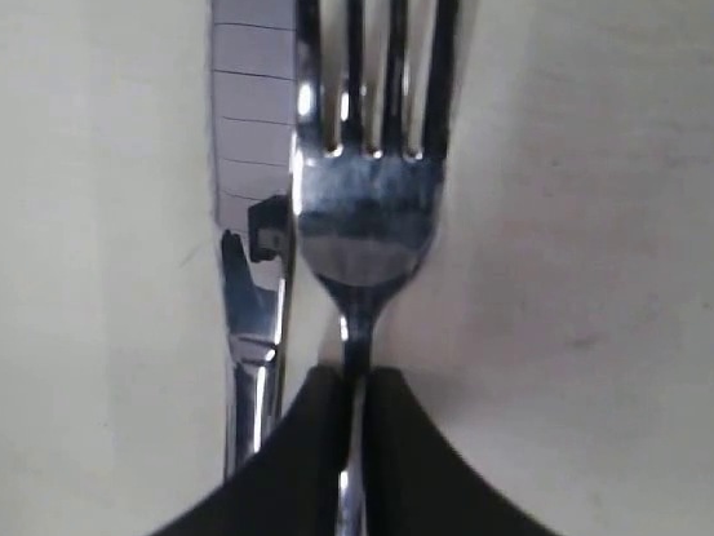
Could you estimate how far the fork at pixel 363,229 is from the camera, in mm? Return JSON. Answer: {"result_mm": 107}
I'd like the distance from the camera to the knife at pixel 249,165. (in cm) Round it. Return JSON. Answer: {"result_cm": 11}
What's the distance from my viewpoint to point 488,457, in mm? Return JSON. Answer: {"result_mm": 121}
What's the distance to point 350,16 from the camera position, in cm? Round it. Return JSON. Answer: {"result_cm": 10}
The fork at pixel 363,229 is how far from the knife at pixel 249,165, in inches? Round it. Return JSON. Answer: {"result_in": 1}
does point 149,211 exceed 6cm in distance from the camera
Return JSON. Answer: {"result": true}
